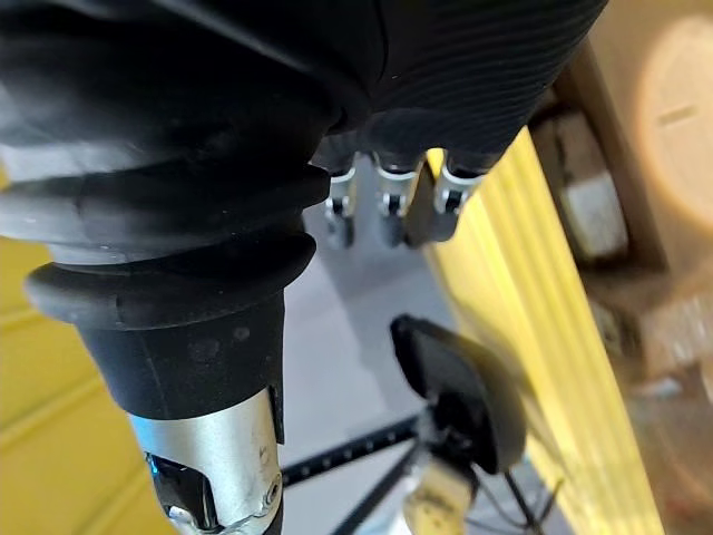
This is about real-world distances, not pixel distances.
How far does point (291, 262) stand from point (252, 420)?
0.043 metres

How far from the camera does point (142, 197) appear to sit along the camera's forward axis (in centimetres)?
4.6

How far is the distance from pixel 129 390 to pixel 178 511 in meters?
0.036

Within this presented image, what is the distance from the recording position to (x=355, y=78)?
0.184ft

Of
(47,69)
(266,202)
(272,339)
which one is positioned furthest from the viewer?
(272,339)

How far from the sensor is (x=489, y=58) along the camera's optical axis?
6.2 centimetres

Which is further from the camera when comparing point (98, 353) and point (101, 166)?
point (98, 353)

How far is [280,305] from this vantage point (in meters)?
0.081

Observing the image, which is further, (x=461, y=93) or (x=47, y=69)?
(x=461, y=93)

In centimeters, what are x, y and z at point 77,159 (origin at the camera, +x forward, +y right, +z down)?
(4.5, -3.6, -1.6)

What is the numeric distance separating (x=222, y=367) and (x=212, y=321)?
0.037 ft

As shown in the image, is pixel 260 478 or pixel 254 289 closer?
pixel 254 289

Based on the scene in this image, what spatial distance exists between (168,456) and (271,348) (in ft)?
0.115

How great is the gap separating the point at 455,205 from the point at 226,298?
0.399ft

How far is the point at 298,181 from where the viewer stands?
0.201 ft

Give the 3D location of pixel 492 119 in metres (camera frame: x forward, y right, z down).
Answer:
(0.082, 0.035, -0.039)

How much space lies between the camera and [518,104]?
78 millimetres

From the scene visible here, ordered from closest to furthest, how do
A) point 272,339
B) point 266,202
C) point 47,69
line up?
point 47,69, point 266,202, point 272,339

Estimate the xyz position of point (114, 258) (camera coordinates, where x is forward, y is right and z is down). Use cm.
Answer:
(5.5, -3.8, -0.4)

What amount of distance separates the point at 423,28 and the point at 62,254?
0.069m

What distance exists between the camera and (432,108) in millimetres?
76

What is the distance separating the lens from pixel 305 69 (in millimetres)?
51

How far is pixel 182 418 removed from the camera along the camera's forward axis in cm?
7.5
